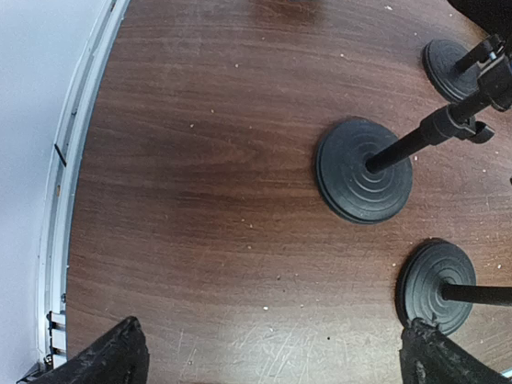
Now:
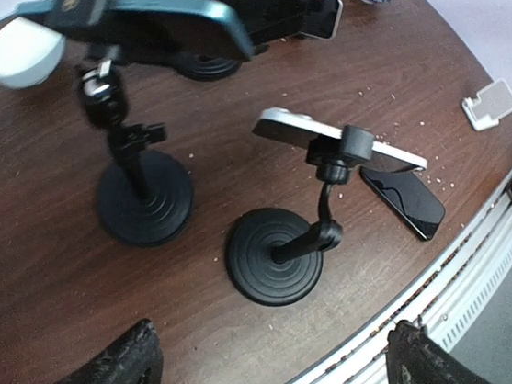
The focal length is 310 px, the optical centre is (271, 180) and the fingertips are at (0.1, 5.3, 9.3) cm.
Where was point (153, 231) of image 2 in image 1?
[359, 207]
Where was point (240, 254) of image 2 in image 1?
[420, 272]
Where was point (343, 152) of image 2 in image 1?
out of view
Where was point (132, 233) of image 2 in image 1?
[340, 197]
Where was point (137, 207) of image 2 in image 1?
[360, 175]
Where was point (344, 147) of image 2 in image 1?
out of view
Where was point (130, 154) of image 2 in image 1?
[448, 135]
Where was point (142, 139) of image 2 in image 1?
[474, 132]
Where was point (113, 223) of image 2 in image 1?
[327, 176]
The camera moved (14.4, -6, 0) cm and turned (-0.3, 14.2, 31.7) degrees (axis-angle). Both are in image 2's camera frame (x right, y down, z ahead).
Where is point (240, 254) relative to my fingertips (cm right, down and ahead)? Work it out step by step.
Same point in image 1: (420, 272)
Lens distortion: too large to triangulate
Depth: about 32.4 cm
Right of the camera: about -3.3 cm
Down from the camera: about 7.9 cm
From the fingertips = (right, down, depth) - fingertips = (-3.3, 7.9, 32.4) - (0.1, 5.3, 9.3) = (-3.4, 2.6, 23.1) cm
If I closed now, would that point be between the fingertips? no
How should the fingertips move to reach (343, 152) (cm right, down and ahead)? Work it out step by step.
Same point in image 1: out of view, so can't triangulate
Depth: about 21.2 cm
Right of the camera: about 5.1 cm
Down from the camera: about -2.0 cm
From the fingertips = (right, down, depth) - fingertips = (5.1, -2.0, 21.2) - (0.1, 5.3, 9.3) = (5.0, -7.3, 11.9) cm
If I closed now, would that point be between the fingertips? no
